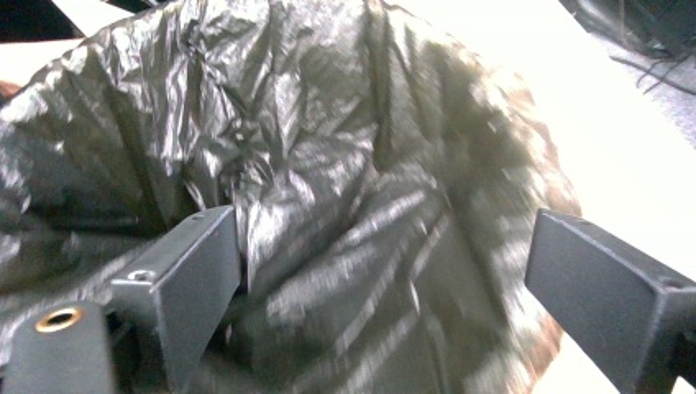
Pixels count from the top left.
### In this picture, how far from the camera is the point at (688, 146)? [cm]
Estimated at 37.3 centimetres.

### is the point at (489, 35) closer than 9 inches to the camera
no

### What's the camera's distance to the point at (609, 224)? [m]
I'd say 0.335 metres.

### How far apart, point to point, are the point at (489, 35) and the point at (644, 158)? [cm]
They're about 22.0 centimetres apart.

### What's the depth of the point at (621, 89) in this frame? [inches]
16.0 inches, roughly.

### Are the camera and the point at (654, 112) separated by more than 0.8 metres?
no

